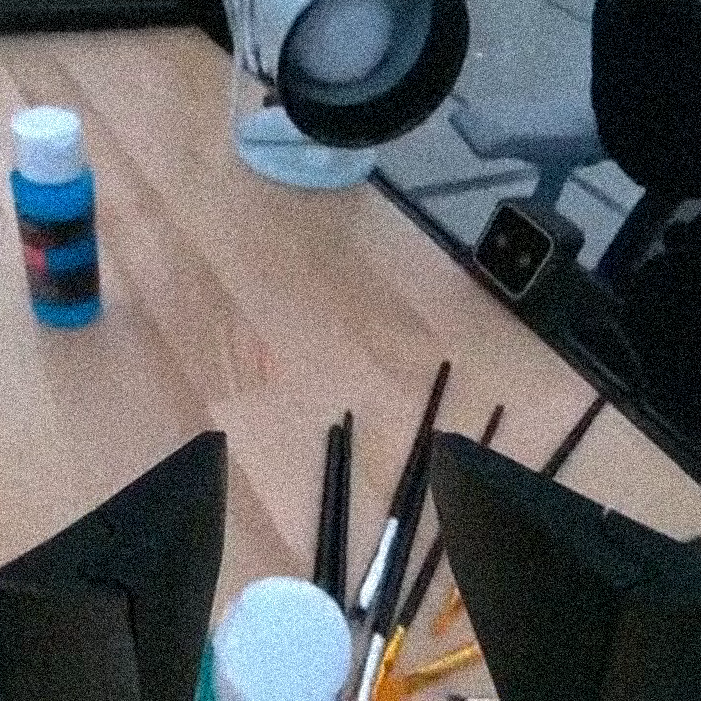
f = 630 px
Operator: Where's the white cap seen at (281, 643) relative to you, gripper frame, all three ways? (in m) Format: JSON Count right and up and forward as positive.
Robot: {"right_m": -0.01, "up_m": -0.04, "forward_m": 0.00}
